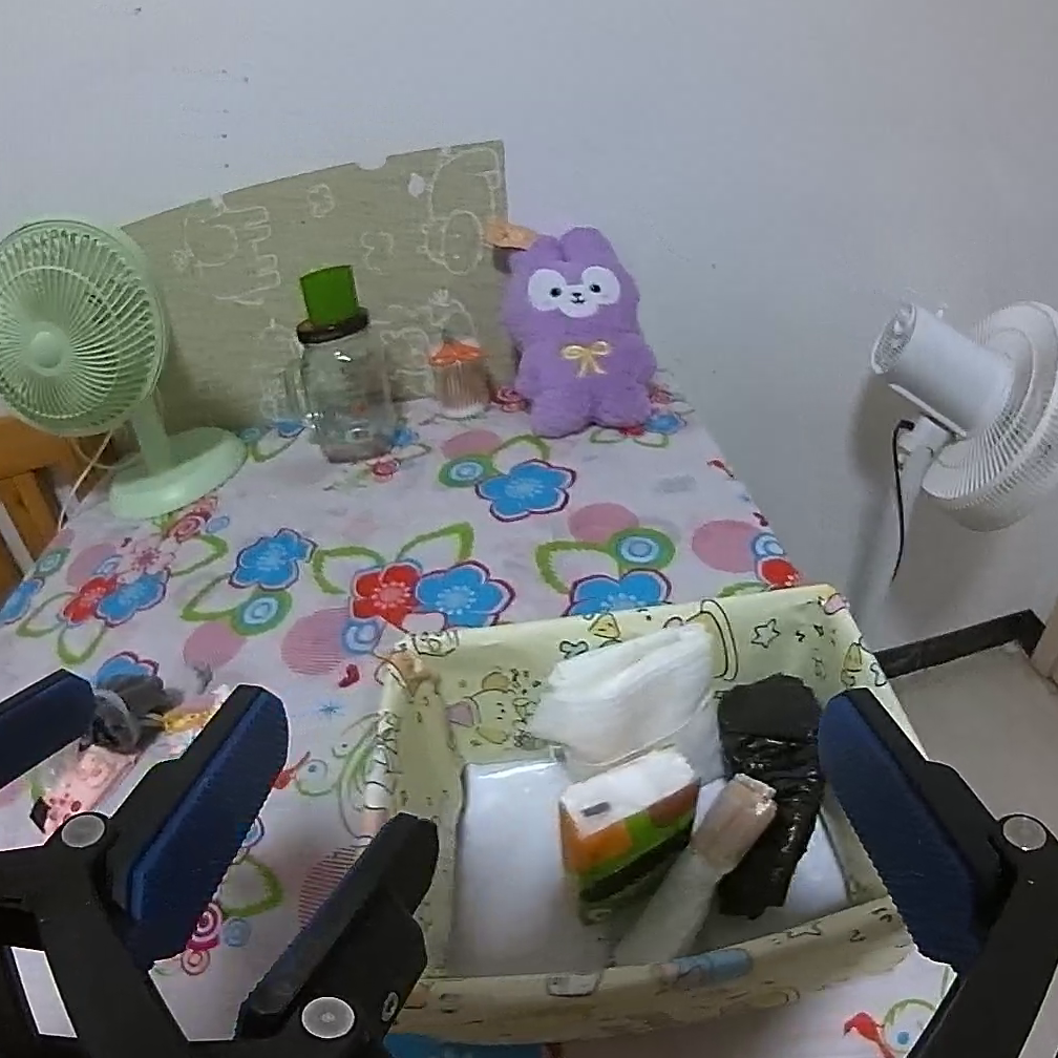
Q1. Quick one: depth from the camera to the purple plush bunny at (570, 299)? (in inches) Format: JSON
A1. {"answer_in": 24.0}

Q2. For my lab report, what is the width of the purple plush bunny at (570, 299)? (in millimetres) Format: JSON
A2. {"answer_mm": 122}

